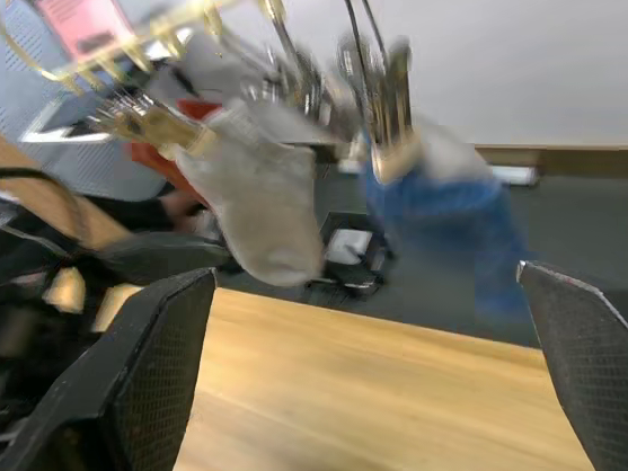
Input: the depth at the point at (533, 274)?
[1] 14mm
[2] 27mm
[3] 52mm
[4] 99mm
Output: [4]
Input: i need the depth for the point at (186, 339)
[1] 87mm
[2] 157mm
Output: [1]
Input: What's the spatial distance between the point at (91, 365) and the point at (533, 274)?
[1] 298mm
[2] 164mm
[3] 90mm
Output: [3]
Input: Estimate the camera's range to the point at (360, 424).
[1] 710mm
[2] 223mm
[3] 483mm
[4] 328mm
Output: [4]
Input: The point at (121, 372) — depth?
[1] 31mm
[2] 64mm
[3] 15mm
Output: [2]
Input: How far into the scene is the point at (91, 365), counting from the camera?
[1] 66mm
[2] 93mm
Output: [1]
